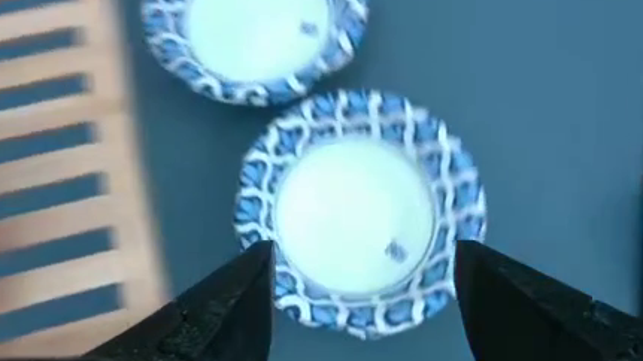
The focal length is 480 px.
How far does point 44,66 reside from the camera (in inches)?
9.64

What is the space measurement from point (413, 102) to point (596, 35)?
0.203m

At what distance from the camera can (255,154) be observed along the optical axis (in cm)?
37.0

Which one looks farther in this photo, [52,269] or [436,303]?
[436,303]

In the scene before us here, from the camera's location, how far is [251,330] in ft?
0.270

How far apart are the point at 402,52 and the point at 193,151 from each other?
8.39 inches

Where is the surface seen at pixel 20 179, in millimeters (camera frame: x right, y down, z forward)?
(-145, 0, 230)

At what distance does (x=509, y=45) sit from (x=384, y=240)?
23.8cm

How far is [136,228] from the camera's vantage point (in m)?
0.231

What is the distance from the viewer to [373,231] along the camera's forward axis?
38.1 centimetres

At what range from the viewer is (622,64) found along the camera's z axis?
465mm

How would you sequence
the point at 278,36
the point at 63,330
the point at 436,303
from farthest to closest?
the point at 278,36
the point at 436,303
the point at 63,330

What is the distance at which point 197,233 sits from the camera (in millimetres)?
398

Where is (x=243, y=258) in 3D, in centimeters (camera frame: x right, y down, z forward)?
(-1.5, 1.6, 9.6)

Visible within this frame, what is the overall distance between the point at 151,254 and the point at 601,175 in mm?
393

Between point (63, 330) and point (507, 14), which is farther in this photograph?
point (507, 14)

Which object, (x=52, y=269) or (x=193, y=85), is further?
(x=193, y=85)

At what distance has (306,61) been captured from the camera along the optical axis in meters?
0.410

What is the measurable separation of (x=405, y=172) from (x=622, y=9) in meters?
0.306

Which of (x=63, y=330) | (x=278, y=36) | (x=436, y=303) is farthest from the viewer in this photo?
(x=278, y=36)

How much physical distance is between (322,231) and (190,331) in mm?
312

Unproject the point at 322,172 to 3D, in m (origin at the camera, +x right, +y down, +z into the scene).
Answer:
(0.001, -0.007, 0.385)

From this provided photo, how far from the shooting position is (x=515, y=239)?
0.412 m
